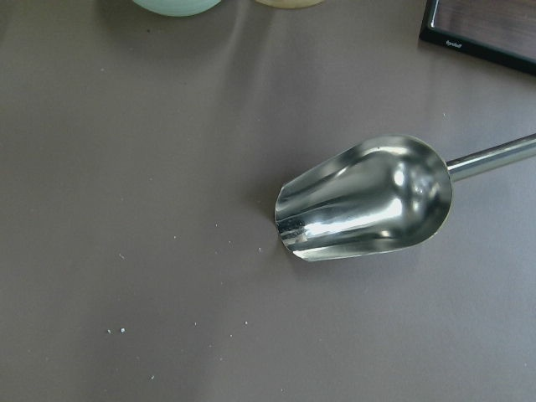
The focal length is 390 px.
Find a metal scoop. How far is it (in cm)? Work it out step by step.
Location: (378, 197)
Endpoints: (400, 136), (414, 244)
Span in the image = √((414 − 400)² + (244 − 136)²) = 109 px
Physical span ≈ 9.2 cm
Depth = focal length × physical span / span in the image = 390 × 9.2 / 109 = 32.9 cm
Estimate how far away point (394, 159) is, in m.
0.33
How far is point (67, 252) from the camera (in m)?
0.33
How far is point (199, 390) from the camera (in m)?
0.32
